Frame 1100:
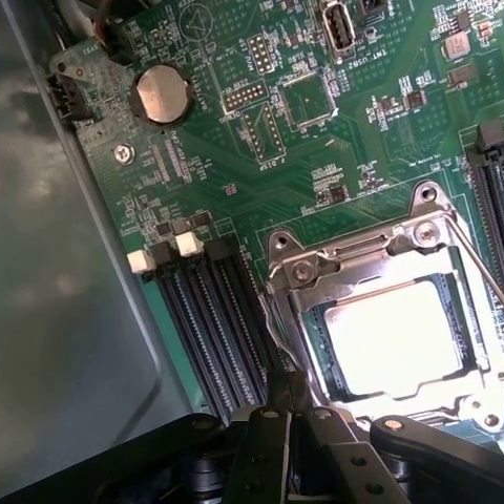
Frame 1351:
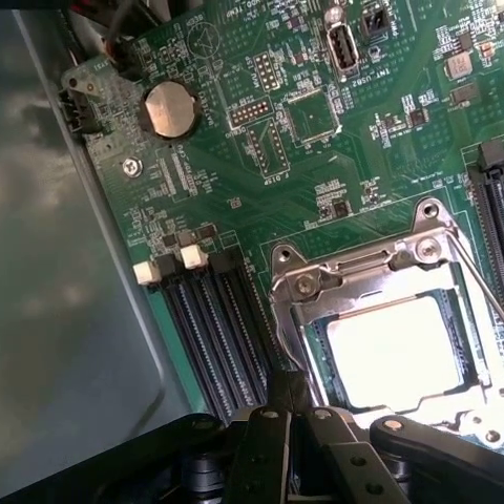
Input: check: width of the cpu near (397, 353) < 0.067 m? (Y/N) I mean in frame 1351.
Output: Y
